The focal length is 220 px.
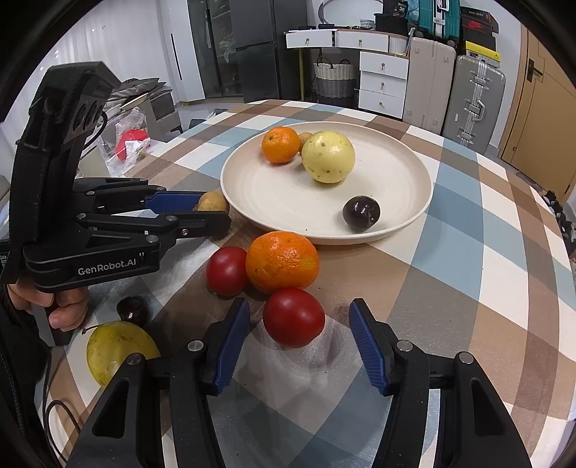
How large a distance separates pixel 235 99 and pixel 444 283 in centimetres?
276.8

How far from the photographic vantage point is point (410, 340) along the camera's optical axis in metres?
0.118

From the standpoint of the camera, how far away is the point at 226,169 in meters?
0.200

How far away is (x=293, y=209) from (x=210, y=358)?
0.480 ft

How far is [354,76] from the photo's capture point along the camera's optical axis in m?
1.355

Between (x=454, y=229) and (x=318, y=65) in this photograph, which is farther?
(x=318, y=65)

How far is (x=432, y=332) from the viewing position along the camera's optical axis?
119 millimetres

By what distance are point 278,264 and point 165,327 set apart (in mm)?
100

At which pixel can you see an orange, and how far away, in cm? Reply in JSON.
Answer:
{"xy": [283, 261], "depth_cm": 11.5}

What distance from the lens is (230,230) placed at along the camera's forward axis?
184 millimetres

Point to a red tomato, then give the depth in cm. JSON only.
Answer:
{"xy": [293, 317], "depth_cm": 10.2}

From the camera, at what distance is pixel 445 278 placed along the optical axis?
5.60 inches

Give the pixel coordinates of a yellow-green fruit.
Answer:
[119, 349]

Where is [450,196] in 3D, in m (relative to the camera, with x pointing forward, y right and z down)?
(0.200, 0.171, -0.060)

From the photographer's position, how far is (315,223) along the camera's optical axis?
0.588ft

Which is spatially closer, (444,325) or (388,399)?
(388,399)

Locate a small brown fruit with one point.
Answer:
[305,138]

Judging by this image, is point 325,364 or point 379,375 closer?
point 379,375

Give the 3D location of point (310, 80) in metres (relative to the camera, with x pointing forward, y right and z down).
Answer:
(1.634, 0.117, -1.597)

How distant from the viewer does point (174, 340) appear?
0.125 m

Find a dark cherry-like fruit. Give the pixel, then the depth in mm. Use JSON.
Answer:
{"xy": [132, 310], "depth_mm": 119}

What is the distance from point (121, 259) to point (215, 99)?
3038 mm
